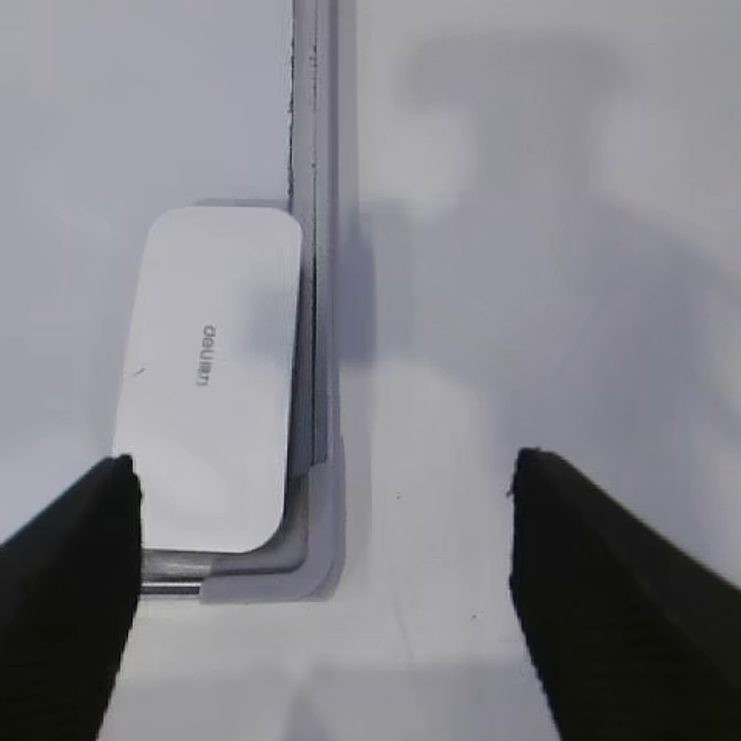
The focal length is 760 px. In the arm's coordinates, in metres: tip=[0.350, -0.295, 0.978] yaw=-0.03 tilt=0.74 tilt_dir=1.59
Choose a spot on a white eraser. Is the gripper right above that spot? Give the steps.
White eraser: pixel (210, 348)
Spot straight below the gripper: (333, 550)
Error right in the image ≈ -0.044 m
Error up in the image ≈ 0.072 m
Image right, in the arm's axes = (cos(yaw), sin(yaw)) = (cos(-0.03), sin(-0.03)) = (1.000, -0.030)
Image up, in the arm's axes = (-sin(yaw), cos(yaw)) = (0.030, 1.000)
Move = error right · image right + error up · image up = -0.044 · (1.000, -0.030) + 0.072 · (0.030, 1.000) = (-0.042, 0.073) m
Target = tip + move = (0.350, -0.295) + (-0.042, 0.073) = (0.308, -0.222) m
Length of the move = √((-0.042)² + 0.073²) = 0.084 m
Lined up (within 0.02 m)? 0.084 ≥ 0.02, so no
